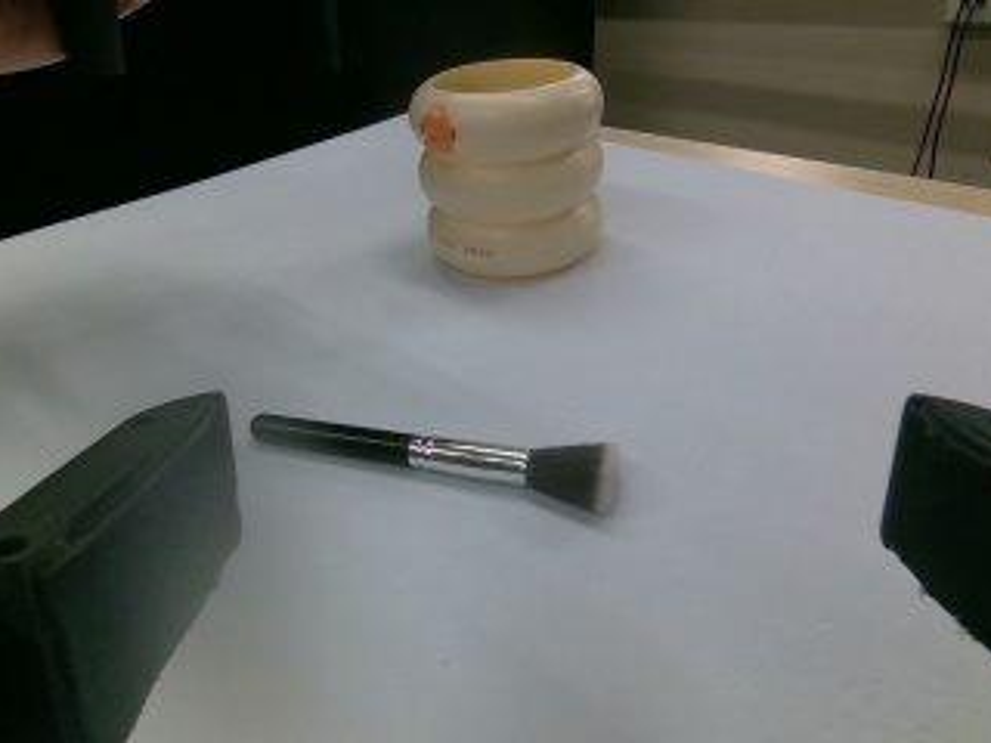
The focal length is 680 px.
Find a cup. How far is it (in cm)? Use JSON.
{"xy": [506, 116], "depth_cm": 31.9}
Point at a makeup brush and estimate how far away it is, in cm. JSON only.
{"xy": [568, 472], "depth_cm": 22.8}
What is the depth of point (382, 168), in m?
0.563
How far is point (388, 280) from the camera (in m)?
0.391
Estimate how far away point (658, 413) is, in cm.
27.0
